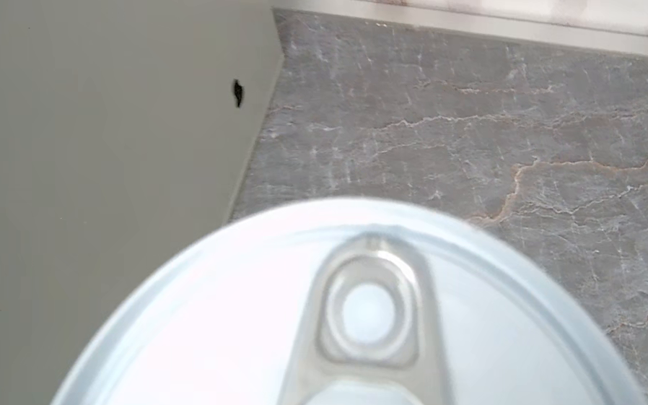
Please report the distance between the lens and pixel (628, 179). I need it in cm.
35.7cm
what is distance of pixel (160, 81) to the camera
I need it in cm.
23.9cm
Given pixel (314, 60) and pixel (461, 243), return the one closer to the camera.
Pixel (461, 243)
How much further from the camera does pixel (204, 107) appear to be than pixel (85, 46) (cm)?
10.8cm
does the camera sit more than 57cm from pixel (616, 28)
No
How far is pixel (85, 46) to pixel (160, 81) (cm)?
5.6cm
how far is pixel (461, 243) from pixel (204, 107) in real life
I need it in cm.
24.1cm
